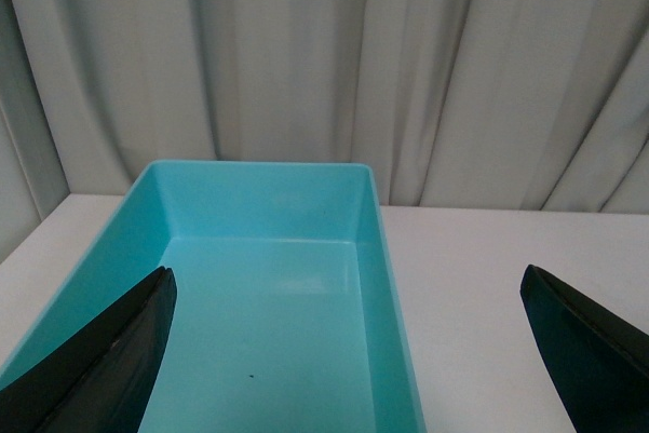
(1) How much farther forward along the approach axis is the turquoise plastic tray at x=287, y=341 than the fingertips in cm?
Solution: Roughly 18.6 centimeters.
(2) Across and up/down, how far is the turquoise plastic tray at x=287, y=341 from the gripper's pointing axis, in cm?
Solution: The gripper should go 2.2 centimeters to the left and 25.1 centimeters down.
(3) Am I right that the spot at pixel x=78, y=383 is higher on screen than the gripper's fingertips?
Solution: No.
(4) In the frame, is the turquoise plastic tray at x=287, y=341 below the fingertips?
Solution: Yes.
